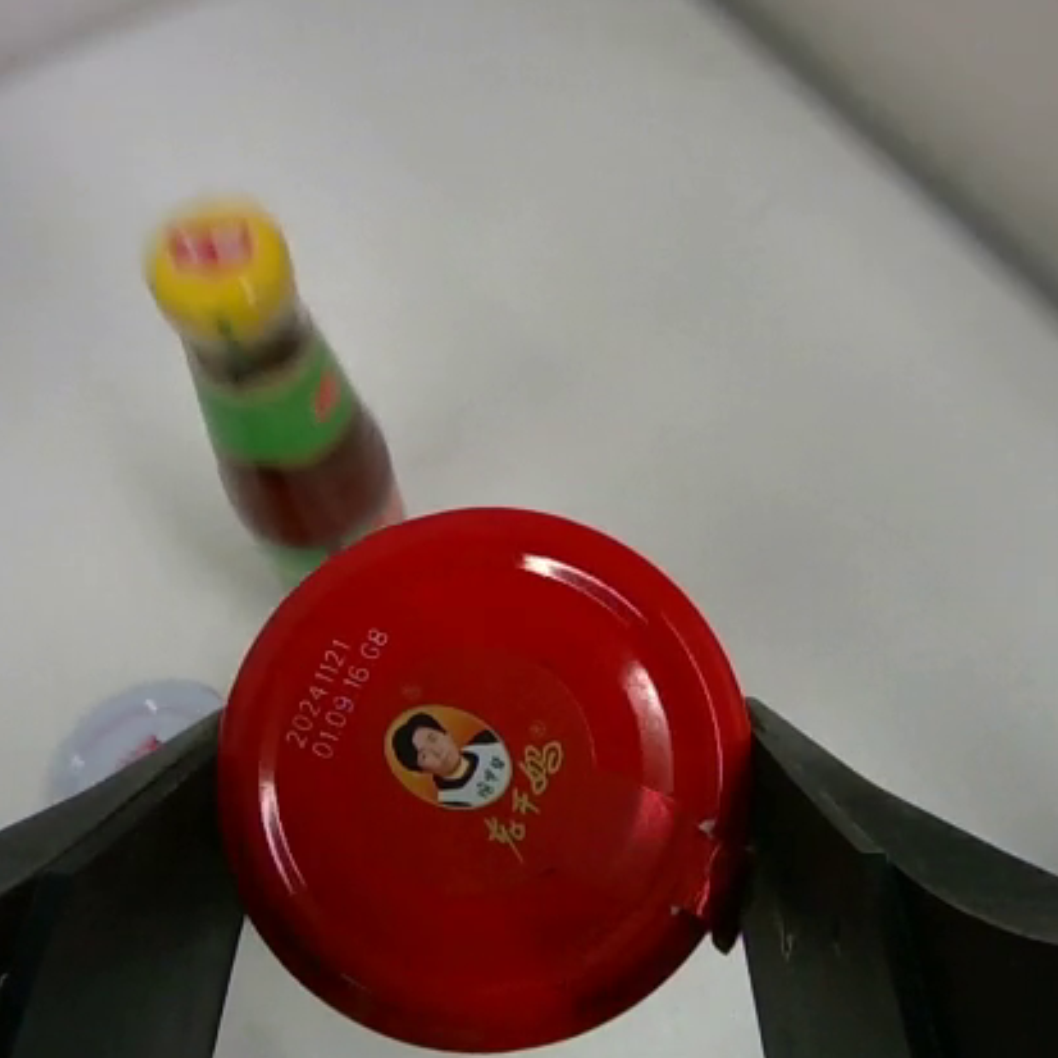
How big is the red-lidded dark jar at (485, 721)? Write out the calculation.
Real size ≈ 6.1 cm
Opposite edges: (485, 511), (485, 1051)
Size in pixels = 1051 − 511 = 540 px
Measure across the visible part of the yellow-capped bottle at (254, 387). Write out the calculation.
Real size ≈ 3.6 cm
Opposite edges: (204, 413), (328, 351)
Size in pixels = √((328 − 204)² + (413 − 351)²) = 139 px
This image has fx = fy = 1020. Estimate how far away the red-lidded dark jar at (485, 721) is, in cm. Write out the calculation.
Depth = focal length × real size / size in pixels = 1020 × 6.1 / 540 = 11.5 cm
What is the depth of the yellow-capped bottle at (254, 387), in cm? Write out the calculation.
Depth = focal length × real size / size in pixels = 1020 × 3.6 / 139 = 26.4 cm
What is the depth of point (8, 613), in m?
0.401
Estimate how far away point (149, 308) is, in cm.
45.8
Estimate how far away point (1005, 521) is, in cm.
40.9
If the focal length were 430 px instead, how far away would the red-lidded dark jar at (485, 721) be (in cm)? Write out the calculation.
Depth = focal length × real size / size in pixels = 430 × 6.1 / 540 = 4.9 cm
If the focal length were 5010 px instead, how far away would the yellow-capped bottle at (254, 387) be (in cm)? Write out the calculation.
Depth = focal length × real size / size in pixels = 5010 × 3.6 / 139 = 129.8 cm
